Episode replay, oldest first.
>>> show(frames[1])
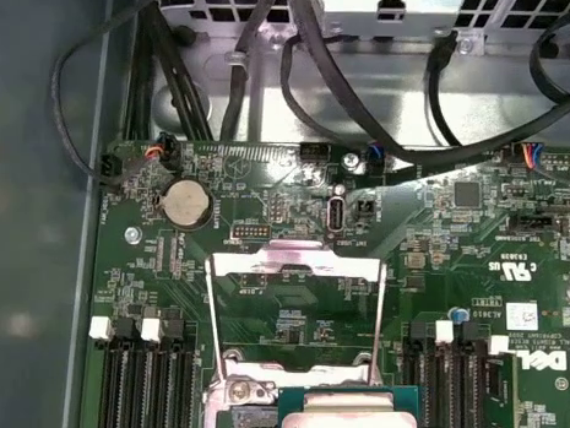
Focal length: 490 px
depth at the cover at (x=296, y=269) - 20.8 centimetres
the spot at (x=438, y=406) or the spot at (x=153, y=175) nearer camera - the spot at (x=438, y=406)
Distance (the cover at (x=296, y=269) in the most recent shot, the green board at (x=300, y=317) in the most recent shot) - 2.0 centimetres
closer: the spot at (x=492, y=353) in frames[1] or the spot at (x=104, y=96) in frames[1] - the spot at (x=492, y=353) in frames[1]
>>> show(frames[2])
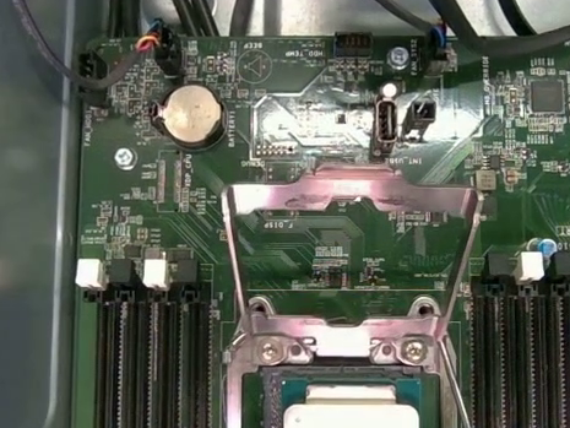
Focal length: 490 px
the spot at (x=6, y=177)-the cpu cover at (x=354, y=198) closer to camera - the spot at (x=6, y=177)
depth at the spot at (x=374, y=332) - 15.6 centimetres
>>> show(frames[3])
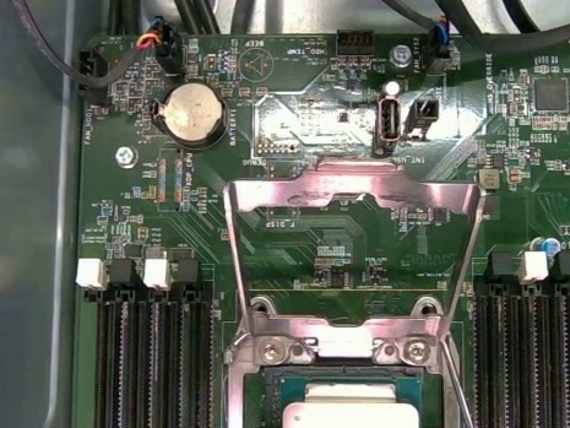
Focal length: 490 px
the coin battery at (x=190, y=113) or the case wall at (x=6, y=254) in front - the case wall
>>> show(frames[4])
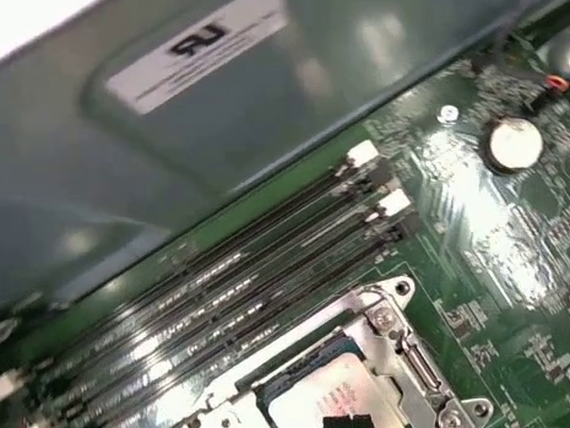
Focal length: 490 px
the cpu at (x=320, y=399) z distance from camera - 17.2 centimetres
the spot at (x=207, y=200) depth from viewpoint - 17.1 centimetres
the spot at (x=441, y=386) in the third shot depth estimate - 15.1 centimetres
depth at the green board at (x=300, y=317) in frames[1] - 20.5 centimetres
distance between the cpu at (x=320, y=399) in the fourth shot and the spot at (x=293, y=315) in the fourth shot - 3.2 centimetres
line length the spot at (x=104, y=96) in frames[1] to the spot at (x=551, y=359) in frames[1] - 22.8 centimetres
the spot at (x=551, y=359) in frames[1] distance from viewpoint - 19.2 centimetres
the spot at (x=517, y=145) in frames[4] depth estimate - 17.9 centimetres
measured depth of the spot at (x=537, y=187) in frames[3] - 16.0 centimetres
